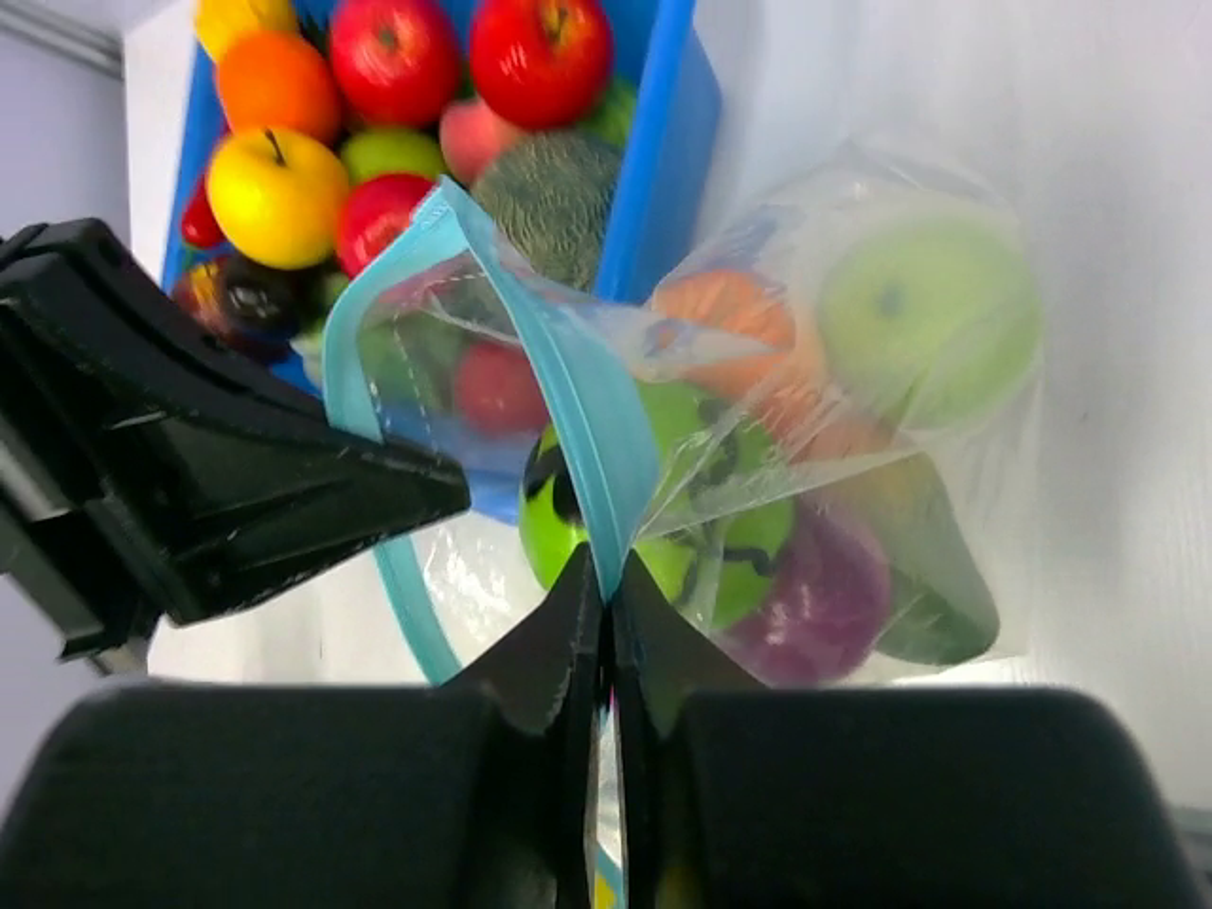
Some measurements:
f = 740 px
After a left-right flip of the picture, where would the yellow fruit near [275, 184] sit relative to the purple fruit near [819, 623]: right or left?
Right.
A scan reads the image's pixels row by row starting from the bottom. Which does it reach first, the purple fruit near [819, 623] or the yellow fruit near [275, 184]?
The purple fruit.
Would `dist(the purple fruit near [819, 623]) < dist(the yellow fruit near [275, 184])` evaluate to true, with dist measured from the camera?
Yes.
